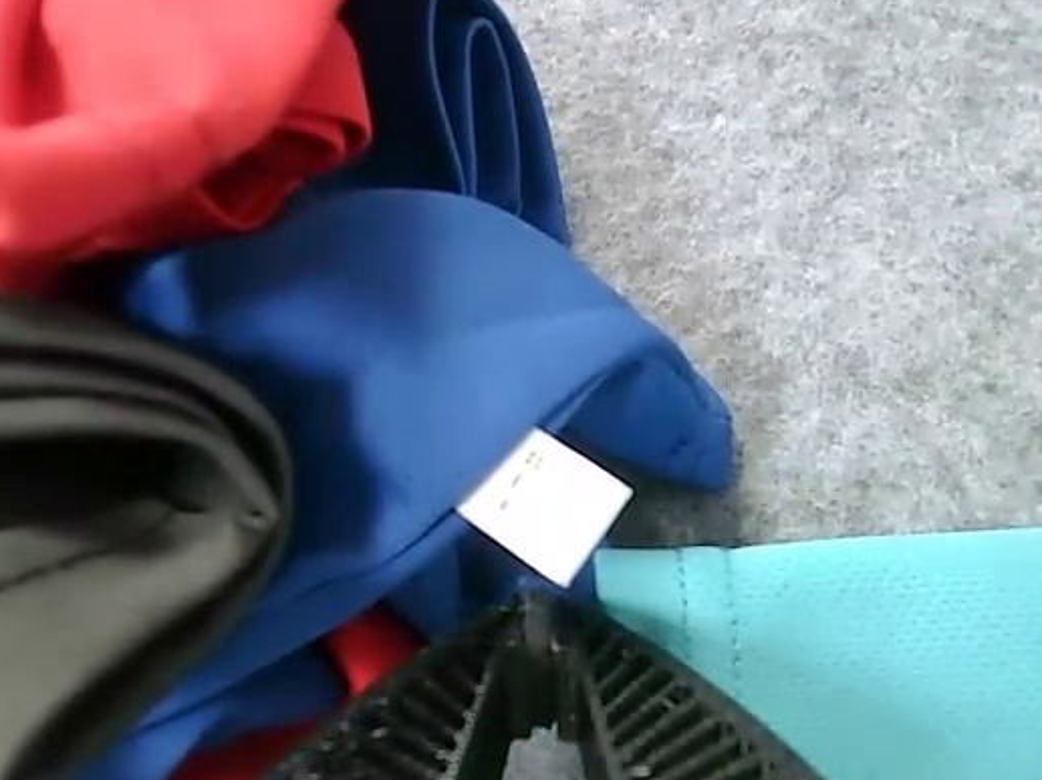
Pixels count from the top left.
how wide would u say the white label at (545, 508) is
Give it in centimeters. 1.5 cm.
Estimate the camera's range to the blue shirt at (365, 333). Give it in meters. 0.115 m.
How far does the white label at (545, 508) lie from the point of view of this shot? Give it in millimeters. 108 mm.
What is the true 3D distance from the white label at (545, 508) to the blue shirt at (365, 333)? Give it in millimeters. 32 mm.
